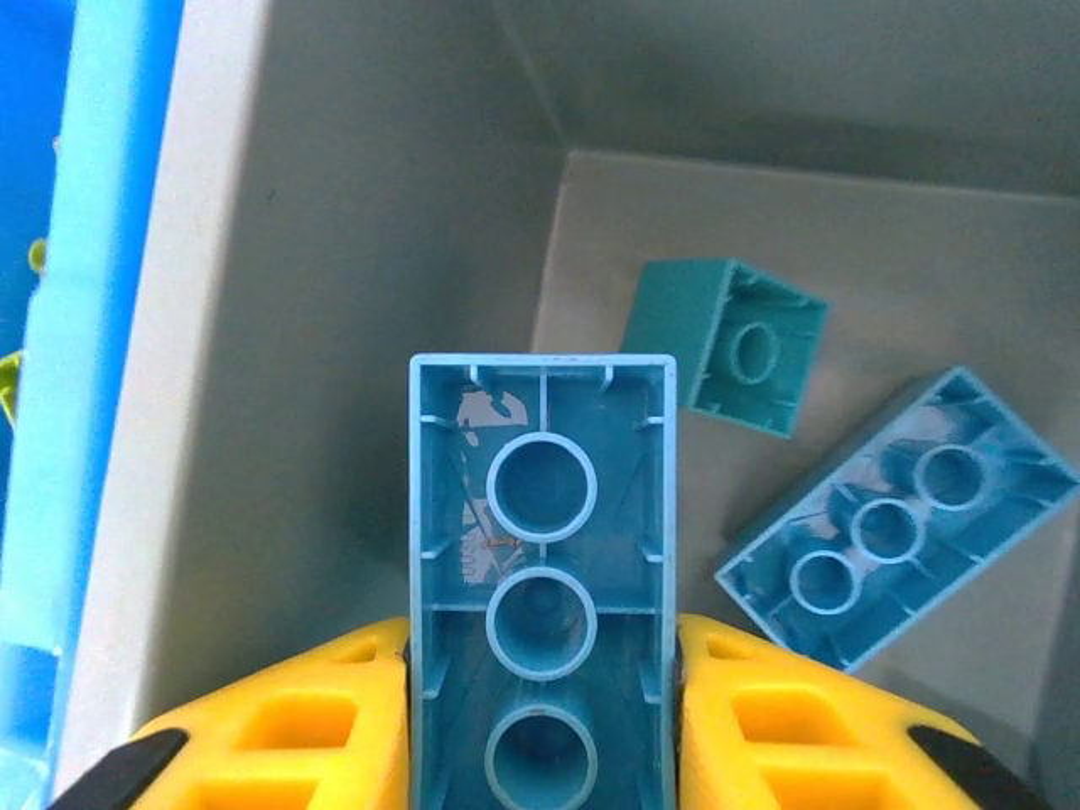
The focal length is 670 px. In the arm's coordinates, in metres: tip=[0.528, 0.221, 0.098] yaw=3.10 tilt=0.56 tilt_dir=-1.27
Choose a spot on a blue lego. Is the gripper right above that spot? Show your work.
Blue lego: pixel (542, 456)
Spot straight below the gripper: (542, 657)
Offset right in the picture: about 0.002 m
Offset up in the picture: about 0.028 m
Picture right, in the arm's axes = (cos(yaw), sin(yaw)) = (cos(3.10), sin(3.10)) = (-0.999, 0.042)
Picture up, in the arm's axes = (-sin(yaw), cos(yaw)) = (-0.042, -0.999)
Move = offset right * picture right + offset up * picture up = 0.002 * (-0.999, 0.042) + 0.028 * (-0.042, -0.999) = (-0.003, -0.028) m
Target = tip + move = (0.528, 0.221) + (-0.003, -0.028) = (0.525, 0.193) m
Distance to move = sqrt((-0.003)^2 + (-0.028)^2) = 0.028 m
Lined up (within 0.02 m)? 0.028 >= 0.02, so no
